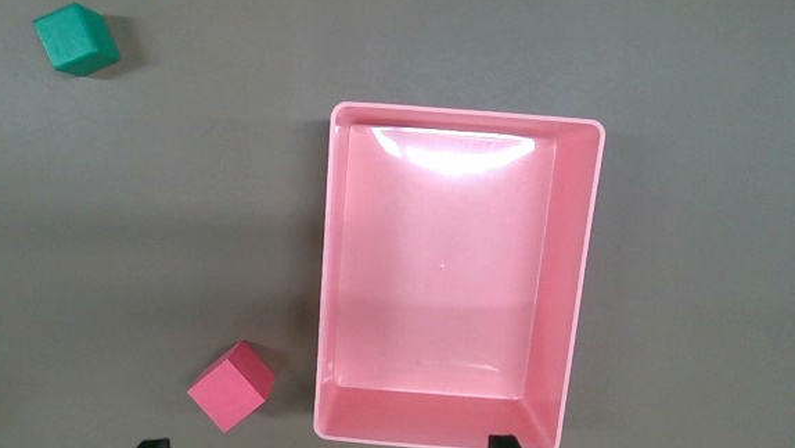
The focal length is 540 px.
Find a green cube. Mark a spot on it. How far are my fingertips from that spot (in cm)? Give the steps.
Where the fingertips would meet: pixel (330, 445), depth ≈ 16.4 cm
Green cube: pixel (75, 36), depth ≈ 51.4 cm
Ahead = object depth - fingertip depth = 51.4 - 16.4 = 35.0 cm
Right of the fingertips ≈ -27.0 cm
Down from the fingertips ≈ -26.6 cm
Distance = sqrt(ahead^2 + right^2 + down^2) = sqrt(35.0^2 + (-27.0)^2 + (-26.6)^2) = 51.6 cm
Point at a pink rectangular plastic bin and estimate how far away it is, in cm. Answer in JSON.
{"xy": [460, 210], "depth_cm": 57.6}
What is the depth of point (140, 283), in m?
0.607
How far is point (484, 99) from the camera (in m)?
0.557
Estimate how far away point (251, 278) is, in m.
0.601
